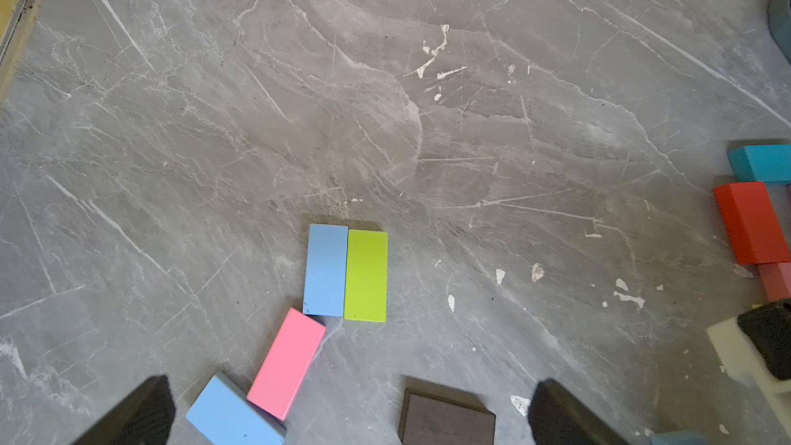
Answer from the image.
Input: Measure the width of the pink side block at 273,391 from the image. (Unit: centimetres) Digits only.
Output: 2.8
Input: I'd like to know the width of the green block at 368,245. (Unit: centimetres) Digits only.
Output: 2.9
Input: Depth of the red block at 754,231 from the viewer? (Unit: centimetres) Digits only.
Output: 29.1
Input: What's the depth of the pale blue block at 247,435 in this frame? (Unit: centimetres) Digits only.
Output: 23.6
